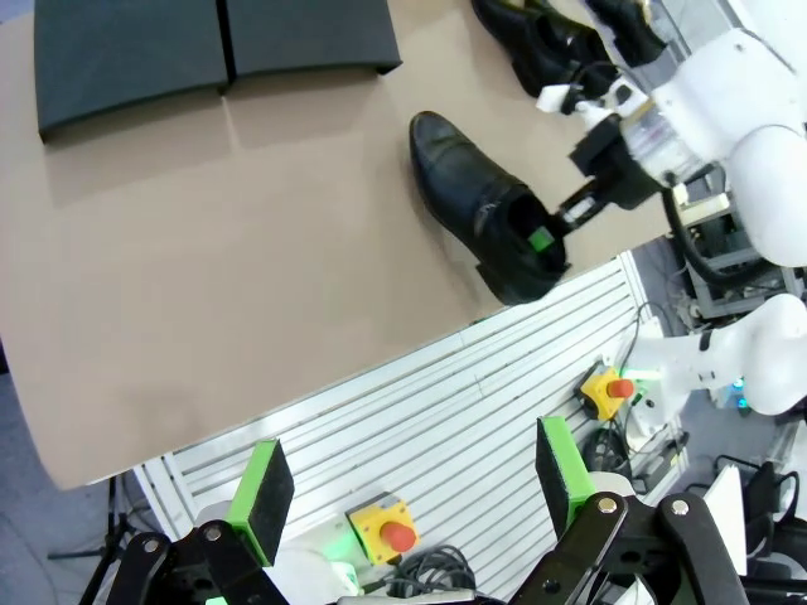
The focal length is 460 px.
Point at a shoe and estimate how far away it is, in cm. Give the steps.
Position in the image: (481, 202)
Edge pixels: (447, 230), (515, 177)
Size in the image = √((515 − 447)² + (230 − 177)²) = 86 px
Actual size ≈ 10.2 cm
Distance = focal length × actual size / size in the image = 460 × 10.2 / 86 = 54.6 cm
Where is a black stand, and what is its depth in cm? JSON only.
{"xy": [119, 528], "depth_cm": 101.3}
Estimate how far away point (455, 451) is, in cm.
70.6
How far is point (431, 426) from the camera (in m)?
0.693
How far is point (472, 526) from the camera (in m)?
0.699
